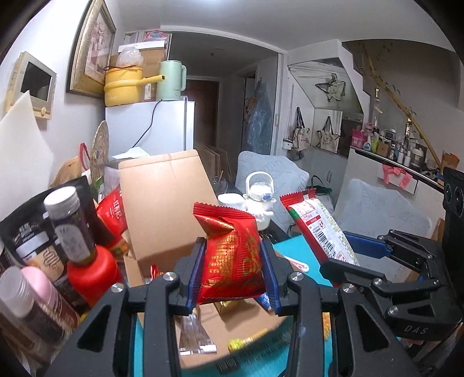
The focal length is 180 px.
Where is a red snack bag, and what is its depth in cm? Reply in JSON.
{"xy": [232, 275], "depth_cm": 8.9}
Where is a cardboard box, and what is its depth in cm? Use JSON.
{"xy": [161, 187], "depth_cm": 40.2}
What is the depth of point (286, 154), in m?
2.031
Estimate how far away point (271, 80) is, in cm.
181.2
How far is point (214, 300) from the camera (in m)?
0.085
